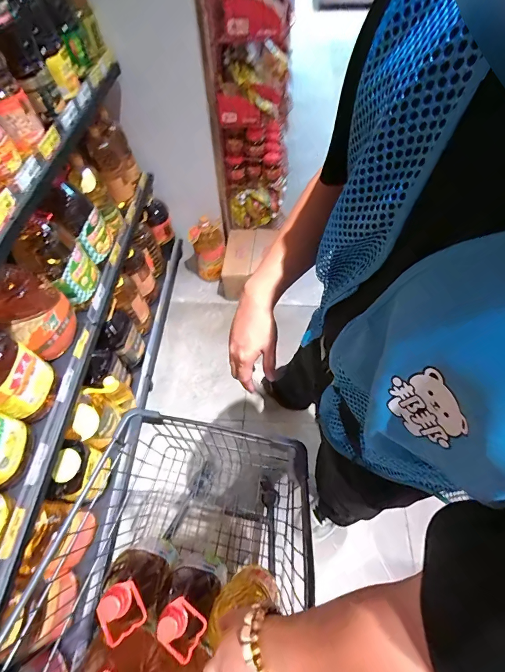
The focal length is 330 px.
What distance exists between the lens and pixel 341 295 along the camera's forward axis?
1.185ft

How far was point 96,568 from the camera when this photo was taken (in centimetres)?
99.2

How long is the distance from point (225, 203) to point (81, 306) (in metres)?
0.894

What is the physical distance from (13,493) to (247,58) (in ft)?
5.427

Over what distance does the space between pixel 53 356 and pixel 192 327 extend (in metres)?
0.700

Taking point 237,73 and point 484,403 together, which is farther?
point 237,73

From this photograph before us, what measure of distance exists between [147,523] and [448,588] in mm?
1189

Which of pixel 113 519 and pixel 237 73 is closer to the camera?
pixel 113 519

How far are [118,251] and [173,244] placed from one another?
0.510 metres

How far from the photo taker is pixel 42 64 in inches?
32.28

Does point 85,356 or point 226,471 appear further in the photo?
point 226,471

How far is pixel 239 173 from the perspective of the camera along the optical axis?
1509mm

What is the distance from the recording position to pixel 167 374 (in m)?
1.438

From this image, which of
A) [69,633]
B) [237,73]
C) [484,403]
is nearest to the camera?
[484,403]

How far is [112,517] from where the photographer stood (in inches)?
45.70

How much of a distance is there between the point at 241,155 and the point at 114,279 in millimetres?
791

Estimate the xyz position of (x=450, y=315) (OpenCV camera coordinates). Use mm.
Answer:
(115, -12, 192)

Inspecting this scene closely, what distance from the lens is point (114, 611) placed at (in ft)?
1.687

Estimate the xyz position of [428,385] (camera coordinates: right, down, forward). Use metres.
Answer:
(0.112, 0.032, 0.211)

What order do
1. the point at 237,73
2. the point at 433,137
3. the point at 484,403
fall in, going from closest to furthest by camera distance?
the point at 484,403
the point at 433,137
the point at 237,73

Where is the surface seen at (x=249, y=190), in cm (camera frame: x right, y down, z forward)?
(-1.7, -72.4, 163.4)

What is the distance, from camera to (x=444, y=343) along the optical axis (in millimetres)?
195

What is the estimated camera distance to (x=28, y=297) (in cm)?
86.8
